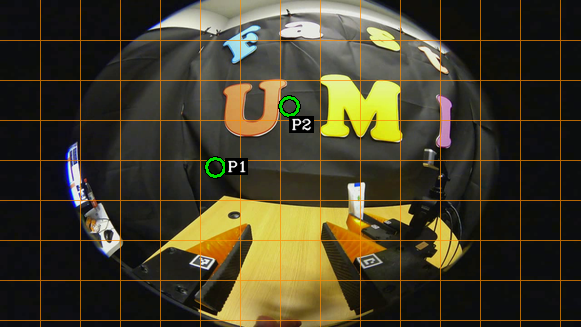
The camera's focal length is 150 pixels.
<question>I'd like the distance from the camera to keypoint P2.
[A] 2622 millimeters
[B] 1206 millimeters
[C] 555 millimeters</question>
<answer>C</answer>
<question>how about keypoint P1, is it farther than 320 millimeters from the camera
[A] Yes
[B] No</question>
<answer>A</answer>
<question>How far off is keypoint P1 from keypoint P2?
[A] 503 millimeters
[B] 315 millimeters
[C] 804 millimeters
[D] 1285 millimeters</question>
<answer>A</answer>
